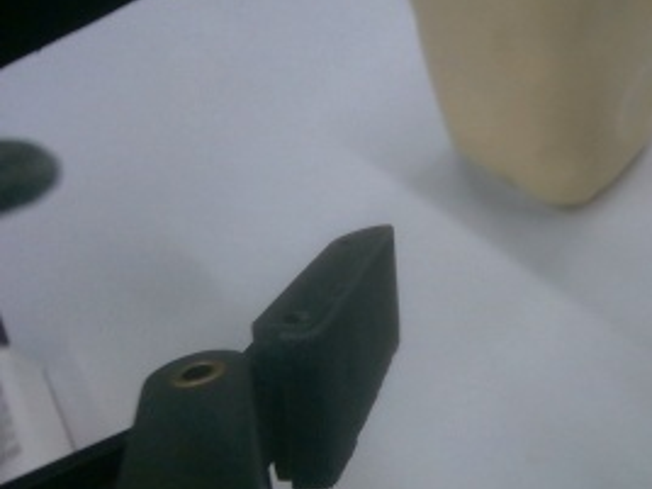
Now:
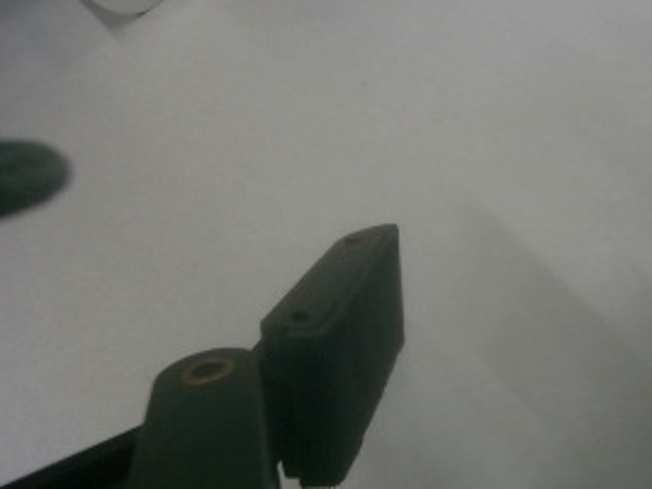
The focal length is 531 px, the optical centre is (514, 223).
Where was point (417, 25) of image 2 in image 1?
out of view
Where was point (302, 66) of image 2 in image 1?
out of view
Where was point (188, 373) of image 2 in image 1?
on the gripper
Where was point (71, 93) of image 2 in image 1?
out of view
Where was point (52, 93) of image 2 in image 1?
out of view
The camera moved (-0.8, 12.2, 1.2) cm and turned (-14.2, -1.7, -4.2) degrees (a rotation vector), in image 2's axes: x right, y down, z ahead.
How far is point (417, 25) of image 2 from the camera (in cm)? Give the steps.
Same point in image 1: out of view, so can't triangulate
Estimated depth: about 16.6 cm
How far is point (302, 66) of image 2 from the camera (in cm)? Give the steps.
Same point in image 1: out of view, so can't triangulate
Estimated depth: about 16.4 cm
